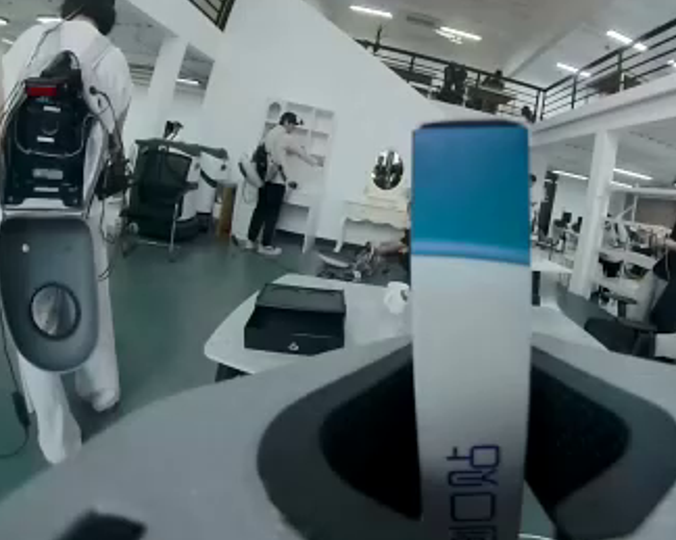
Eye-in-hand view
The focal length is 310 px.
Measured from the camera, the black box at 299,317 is 93.0 cm away.
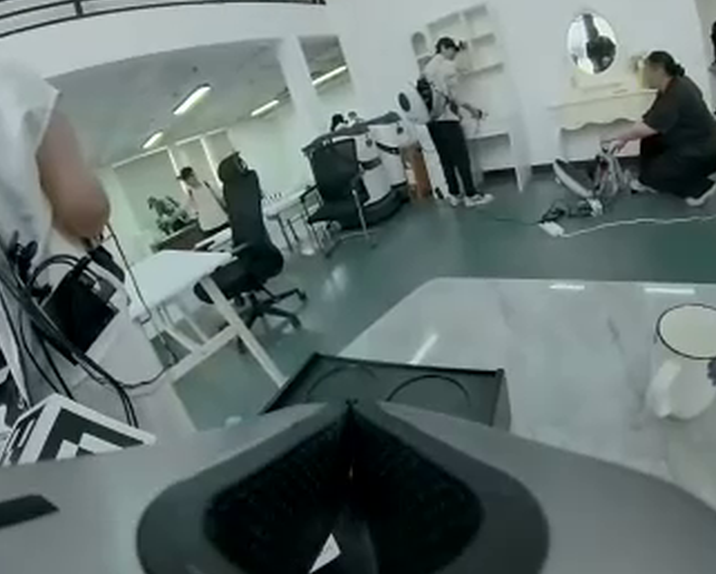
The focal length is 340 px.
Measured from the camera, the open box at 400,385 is 38.9 cm away.
